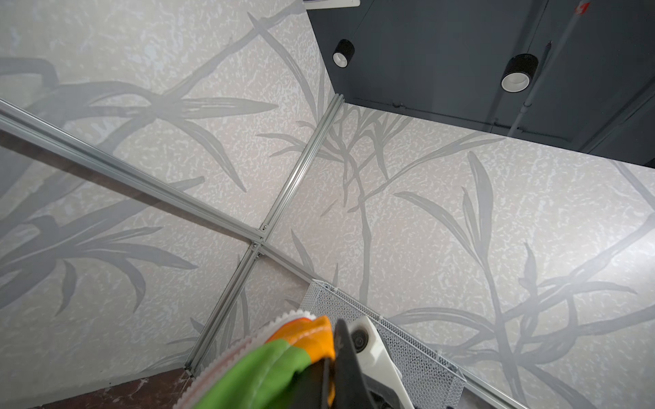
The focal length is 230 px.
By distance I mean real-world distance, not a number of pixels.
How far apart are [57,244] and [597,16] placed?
3152 millimetres

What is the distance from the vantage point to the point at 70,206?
368 mm

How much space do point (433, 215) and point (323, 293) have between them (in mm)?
359

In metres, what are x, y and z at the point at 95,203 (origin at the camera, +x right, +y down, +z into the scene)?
(-0.397, 0.000, 0.394)

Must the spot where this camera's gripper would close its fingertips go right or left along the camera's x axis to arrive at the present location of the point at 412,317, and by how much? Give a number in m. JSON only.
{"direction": "right", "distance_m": 0.212}

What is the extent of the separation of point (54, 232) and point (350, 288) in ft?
1.951

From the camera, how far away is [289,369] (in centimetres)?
6.6

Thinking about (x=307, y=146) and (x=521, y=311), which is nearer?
(x=521, y=311)

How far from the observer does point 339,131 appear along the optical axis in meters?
0.838

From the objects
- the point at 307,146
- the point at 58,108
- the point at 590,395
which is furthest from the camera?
the point at 307,146

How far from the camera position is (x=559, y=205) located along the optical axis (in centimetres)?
54.7

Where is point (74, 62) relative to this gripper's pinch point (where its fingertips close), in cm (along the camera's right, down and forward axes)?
(-35.3, -23.7, 22.8)

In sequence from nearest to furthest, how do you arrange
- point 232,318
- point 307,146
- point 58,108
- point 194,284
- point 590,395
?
point 58,108 < point 590,395 < point 194,284 < point 232,318 < point 307,146

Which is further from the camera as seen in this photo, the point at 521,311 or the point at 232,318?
the point at 232,318

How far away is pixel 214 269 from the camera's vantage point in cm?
65.9

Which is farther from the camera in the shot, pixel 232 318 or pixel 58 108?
pixel 232 318

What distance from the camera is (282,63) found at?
24.19 inches

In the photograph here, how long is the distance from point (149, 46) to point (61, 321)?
1.556ft

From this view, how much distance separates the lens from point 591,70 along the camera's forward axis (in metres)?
2.021

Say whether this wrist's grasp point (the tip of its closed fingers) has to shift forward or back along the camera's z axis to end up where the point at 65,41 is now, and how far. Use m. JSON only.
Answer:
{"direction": "forward", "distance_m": 0.215}

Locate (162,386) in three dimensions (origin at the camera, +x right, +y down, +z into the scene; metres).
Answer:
(-0.385, 0.402, 0.539)

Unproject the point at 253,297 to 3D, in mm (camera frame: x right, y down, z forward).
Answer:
(-227, 271, 715)

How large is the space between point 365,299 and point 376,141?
1.535 ft

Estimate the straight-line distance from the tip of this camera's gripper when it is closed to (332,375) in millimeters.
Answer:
26

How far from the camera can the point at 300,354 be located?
0.068 m

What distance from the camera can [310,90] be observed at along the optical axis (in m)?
0.740

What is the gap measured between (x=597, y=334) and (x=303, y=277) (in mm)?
638
